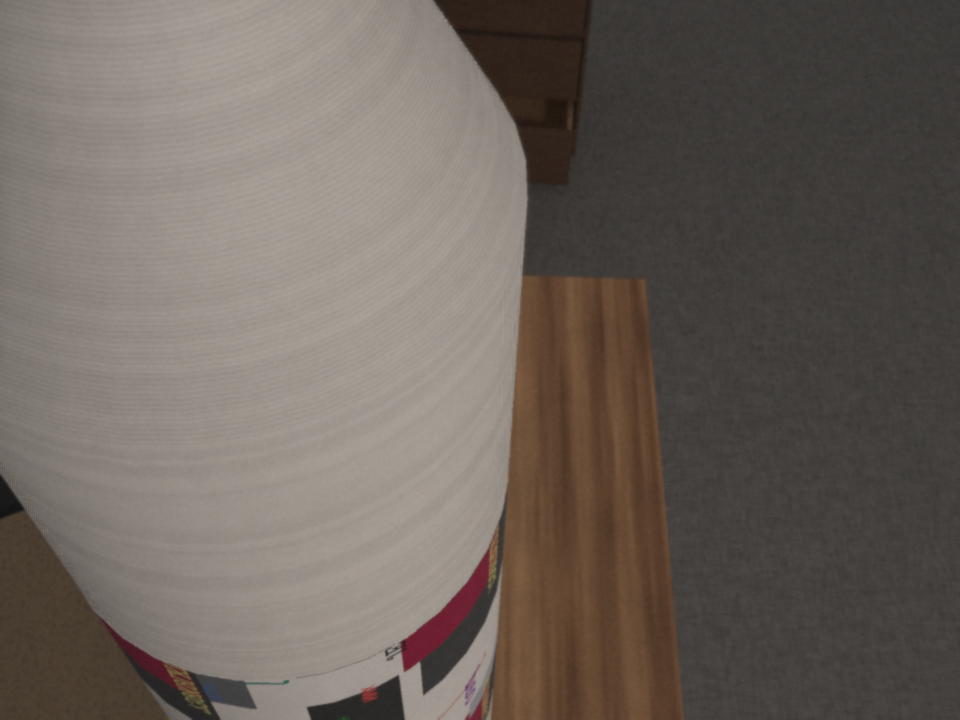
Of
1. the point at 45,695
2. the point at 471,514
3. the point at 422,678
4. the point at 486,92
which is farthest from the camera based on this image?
the point at 45,695

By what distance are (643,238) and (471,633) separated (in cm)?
156.3

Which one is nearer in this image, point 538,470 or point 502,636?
point 502,636

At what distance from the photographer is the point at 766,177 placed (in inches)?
71.91

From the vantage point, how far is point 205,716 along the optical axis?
209mm

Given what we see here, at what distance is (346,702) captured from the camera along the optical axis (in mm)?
201

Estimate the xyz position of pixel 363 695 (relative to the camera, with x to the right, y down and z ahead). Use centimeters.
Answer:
(-2.2, 6.3, 20.1)

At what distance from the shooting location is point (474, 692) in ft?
0.837

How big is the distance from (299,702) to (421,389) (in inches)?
3.49

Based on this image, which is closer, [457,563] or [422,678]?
[457,563]

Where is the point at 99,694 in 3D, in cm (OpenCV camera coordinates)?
(-11.9, 10.5, 33.4)

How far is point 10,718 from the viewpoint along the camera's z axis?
0.330m

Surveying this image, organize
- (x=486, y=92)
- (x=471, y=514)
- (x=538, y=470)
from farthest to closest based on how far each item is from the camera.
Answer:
1. (x=538, y=470)
2. (x=471, y=514)
3. (x=486, y=92)

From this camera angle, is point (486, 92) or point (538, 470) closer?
point (486, 92)

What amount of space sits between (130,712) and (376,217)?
0.864 ft

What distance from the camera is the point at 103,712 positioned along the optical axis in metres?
0.331

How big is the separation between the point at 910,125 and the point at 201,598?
198.5cm

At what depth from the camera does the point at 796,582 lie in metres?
1.385

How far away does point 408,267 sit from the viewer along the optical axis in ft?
0.412

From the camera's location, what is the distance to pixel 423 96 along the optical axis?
12.5cm

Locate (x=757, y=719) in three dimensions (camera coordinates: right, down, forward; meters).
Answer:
(0.333, 0.431, 1.280)

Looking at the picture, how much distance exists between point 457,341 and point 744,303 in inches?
62.37

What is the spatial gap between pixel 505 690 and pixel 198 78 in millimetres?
273
